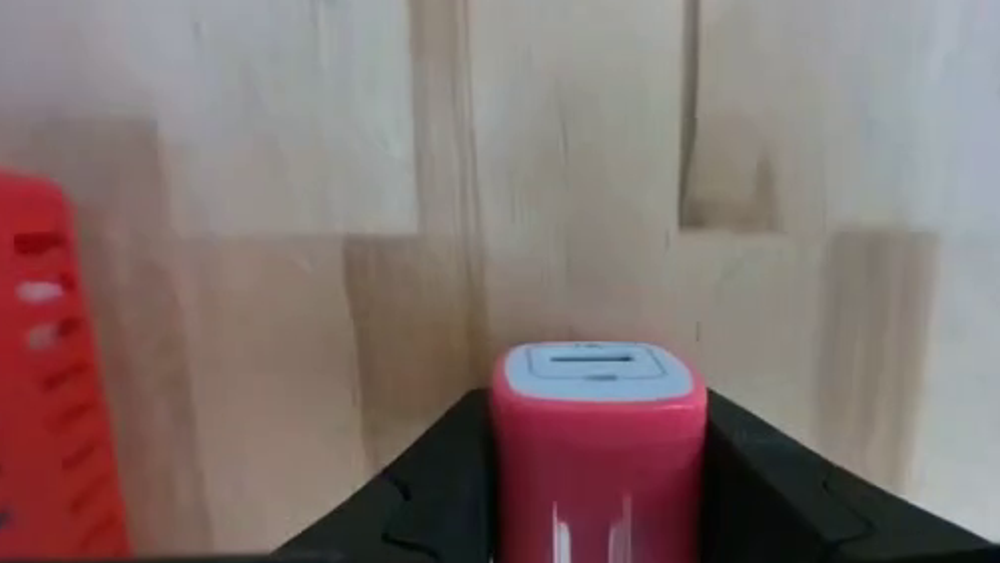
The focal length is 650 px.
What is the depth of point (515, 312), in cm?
12.1
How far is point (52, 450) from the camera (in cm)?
9.8
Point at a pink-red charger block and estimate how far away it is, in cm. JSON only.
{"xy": [597, 482], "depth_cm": 8.6}
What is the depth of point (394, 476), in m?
0.073
